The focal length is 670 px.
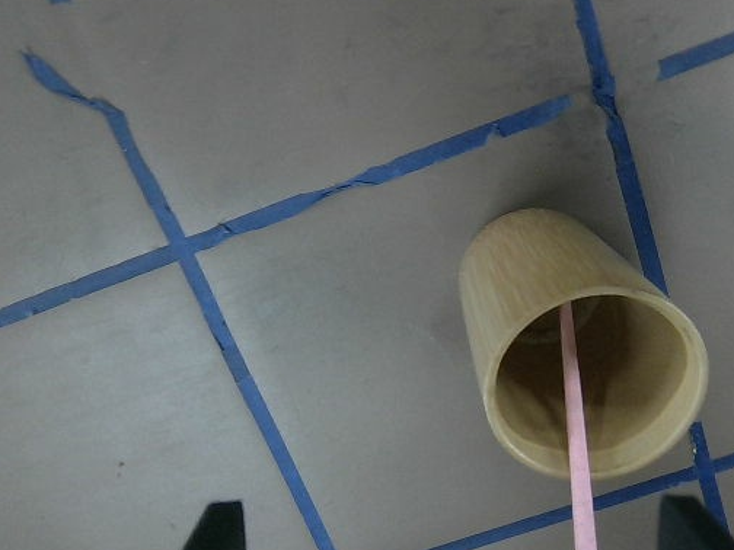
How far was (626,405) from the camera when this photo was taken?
0.28 metres

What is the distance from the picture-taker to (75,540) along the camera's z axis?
0.44 m

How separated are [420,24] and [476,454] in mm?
249

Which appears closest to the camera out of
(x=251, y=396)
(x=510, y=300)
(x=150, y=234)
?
(x=510, y=300)

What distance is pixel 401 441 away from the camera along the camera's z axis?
15.96 inches

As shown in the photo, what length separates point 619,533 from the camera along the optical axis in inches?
16.53

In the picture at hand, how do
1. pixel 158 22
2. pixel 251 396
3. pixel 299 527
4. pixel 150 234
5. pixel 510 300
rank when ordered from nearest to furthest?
pixel 510 300
pixel 158 22
pixel 150 234
pixel 251 396
pixel 299 527

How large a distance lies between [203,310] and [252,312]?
0.091ft

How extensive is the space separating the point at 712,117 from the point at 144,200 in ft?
0.99

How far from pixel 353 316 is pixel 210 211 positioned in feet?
0.32

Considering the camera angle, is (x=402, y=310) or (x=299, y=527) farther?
(x=299, y=527)

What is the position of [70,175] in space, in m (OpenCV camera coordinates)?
(-0.156, -0.053, 0.363)

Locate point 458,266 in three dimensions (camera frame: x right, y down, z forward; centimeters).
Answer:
(5.0, -0.4, 37.0)

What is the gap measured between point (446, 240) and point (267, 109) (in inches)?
4.59

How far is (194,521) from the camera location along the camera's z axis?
0.43 metres

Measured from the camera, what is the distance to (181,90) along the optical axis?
0.35 metres

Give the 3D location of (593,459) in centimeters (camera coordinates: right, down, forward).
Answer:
(9.0, 7.4, 26.6)

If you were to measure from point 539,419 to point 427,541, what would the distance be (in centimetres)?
17.8

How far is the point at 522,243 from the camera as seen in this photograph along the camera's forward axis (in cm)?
30.6

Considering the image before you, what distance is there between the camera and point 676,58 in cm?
33.0

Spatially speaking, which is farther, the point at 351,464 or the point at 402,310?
the point at 351,464

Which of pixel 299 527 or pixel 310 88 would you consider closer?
pixel 310 88

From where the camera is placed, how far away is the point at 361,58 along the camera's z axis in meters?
0.34
